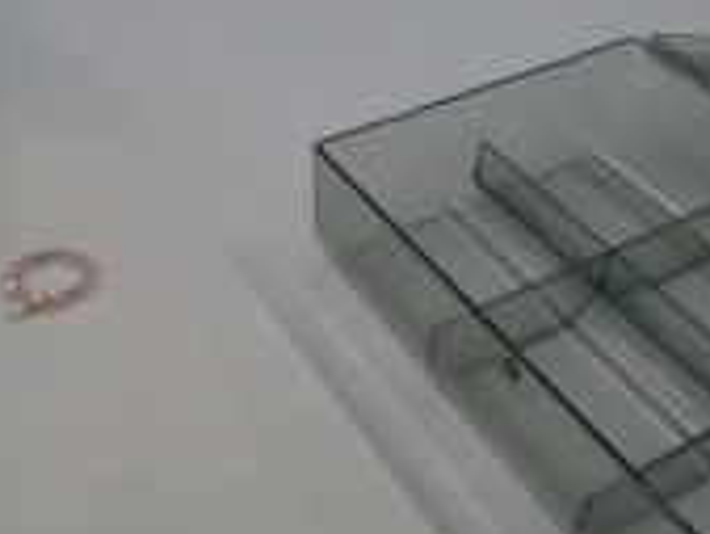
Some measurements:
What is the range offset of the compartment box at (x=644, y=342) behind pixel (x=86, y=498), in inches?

approximately 1.6 inches

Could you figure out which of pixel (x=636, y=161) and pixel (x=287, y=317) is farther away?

pixel (x=636, y=161)

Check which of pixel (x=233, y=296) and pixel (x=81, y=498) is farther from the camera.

pixel (x=233, y=296)

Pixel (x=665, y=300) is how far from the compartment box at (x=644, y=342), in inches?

approximately 0.7 inches

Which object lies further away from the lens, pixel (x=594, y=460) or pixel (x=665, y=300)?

pixel (x=665, y=300)

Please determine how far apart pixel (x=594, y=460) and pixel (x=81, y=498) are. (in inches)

approximately 4.9 inches

